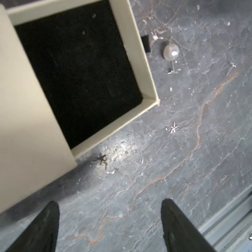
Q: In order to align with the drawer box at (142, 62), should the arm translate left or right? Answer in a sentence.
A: For alignment with the drawer box at (142, 62), the direction of travel is right.
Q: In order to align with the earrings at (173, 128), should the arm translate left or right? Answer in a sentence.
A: For alignment with the earrings at (173, 128), the direction of travel is right.
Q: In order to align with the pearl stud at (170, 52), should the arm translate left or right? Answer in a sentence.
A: For alignment with the pearl stud at (170, 52), the direction of travel is right.
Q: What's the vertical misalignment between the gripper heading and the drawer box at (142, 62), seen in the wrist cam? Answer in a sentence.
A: For the arm to point straight at the drawer box at (142, 62), its up/down shift in the gripper's own frame is 7.0 centimeters up.
